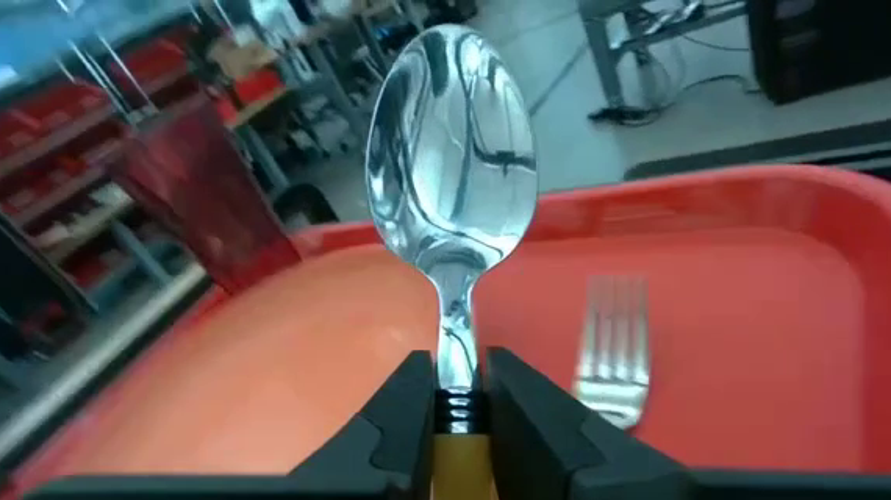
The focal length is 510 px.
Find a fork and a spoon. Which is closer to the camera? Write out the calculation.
Fork: at (615, 363), depth ≈ 19.5 cm
Spoon: at (455, 149), depth ≈ 11.7 cm
Compare the depths: 11.7 < 19.5
Answer: spoon
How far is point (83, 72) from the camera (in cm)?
352.6
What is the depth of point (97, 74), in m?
3.567
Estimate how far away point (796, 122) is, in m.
1.881
